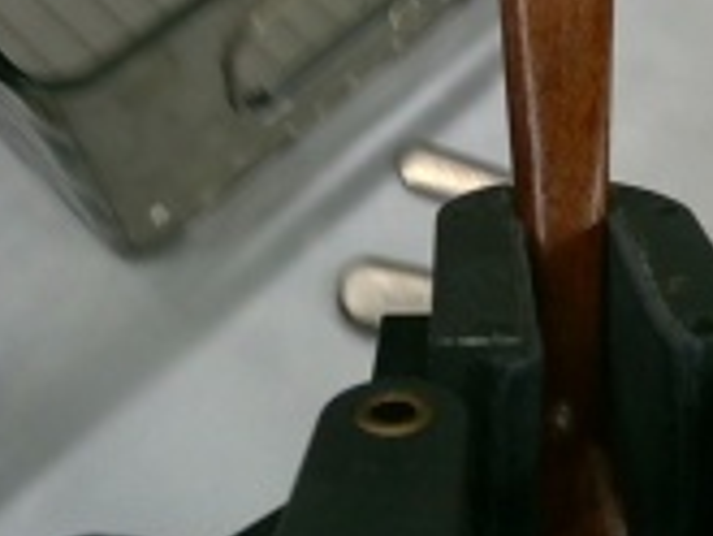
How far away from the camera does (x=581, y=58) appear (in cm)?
8.2

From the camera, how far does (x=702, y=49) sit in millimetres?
249

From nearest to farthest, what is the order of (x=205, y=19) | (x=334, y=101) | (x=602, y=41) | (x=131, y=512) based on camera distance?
1. (x=602, y=41)
2. (x=205, y=19)
3. (x=131, y=512)
4. (x=334, y=101)

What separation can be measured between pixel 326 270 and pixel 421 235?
2.4cm

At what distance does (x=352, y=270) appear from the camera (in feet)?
0.726

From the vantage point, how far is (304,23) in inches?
7.44

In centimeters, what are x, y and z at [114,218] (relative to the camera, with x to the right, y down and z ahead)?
(-4.9, -1.1, 20.2)

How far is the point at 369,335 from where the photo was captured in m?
0.219

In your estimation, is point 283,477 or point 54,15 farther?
point 54,15

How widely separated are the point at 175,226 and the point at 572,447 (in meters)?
0.151

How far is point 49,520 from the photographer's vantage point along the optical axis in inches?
8.05

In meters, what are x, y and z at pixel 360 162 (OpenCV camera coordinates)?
(0.002, -0.027, 0.234)

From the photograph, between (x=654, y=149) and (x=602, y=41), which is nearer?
(x=602, y=41)

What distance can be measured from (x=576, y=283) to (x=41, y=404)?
157mm

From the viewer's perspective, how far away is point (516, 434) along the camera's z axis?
7.1 centimetres

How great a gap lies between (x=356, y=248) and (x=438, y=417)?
16.2cm

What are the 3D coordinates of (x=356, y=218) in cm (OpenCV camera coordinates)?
(0.1, -1.2, 22.9)

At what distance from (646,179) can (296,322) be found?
9.5 centimetres

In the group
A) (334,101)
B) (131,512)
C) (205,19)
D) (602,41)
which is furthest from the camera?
(334,101)

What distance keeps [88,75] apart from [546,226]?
0.097m

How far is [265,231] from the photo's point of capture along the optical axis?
8.97 inches

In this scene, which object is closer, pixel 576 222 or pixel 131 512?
pixel 576 222

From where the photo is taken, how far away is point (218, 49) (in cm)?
17.4
